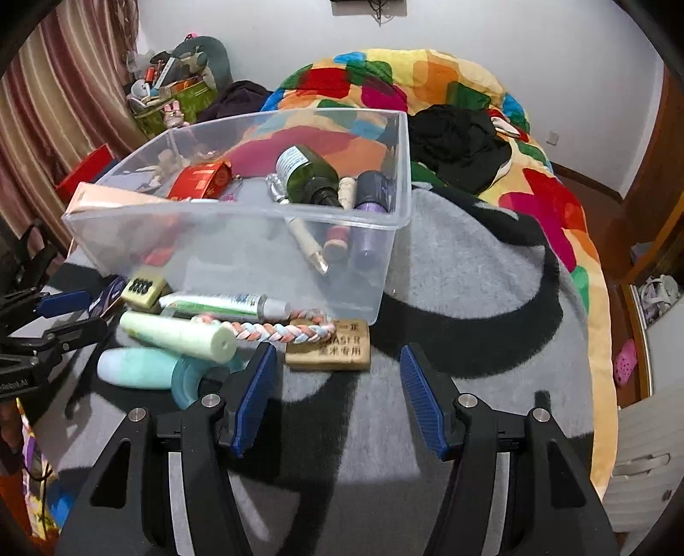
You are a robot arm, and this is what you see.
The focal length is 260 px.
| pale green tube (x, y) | 180,334 |
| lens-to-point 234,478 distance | 3 inches |
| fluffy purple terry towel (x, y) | can't see any fluffy purple terry towel |
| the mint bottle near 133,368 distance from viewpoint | 4 inches |
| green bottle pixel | 308,173 |
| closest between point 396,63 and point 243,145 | point 243,145 |
